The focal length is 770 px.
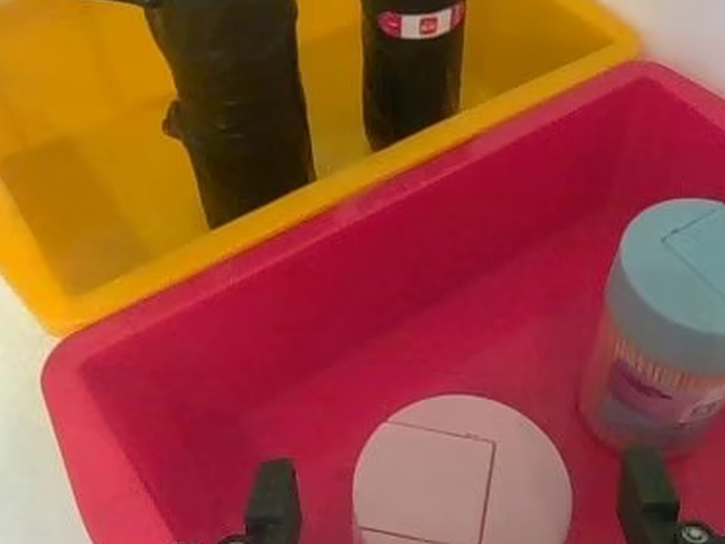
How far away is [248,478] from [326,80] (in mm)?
207

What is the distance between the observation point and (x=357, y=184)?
0.244 metres

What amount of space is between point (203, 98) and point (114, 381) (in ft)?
0.323

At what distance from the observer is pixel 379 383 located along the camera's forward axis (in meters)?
0.275

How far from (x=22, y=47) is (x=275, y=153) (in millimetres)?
128

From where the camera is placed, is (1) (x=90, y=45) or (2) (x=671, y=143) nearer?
(2) (x=671, y=143)

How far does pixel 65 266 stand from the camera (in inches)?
12.71

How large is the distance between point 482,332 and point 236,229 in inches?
4.08

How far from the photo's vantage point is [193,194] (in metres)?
0.341

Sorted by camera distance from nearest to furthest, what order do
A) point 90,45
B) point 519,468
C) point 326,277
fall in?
point 519,468, point 326,277, point 90,45

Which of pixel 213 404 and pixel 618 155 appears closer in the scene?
pixel 213 404

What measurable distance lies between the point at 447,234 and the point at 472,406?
4.05 inches

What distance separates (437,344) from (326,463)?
61 mm

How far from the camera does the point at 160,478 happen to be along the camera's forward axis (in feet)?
0.795

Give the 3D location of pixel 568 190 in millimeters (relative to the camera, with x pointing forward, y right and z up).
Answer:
(295, 80, 32)

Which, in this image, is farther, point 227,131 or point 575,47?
point 575,47

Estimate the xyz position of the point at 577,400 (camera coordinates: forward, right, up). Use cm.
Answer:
(26.5, 7.7, -4.6)

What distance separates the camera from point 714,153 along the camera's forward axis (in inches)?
10.42

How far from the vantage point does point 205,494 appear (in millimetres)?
254

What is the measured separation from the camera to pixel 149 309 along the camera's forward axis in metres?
0.218

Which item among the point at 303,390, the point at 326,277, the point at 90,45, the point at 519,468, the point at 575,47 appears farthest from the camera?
the point at 90,45

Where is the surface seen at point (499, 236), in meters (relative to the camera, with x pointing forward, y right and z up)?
(0.289, 0.052, 0.013)

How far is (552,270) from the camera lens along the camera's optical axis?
30.2cm
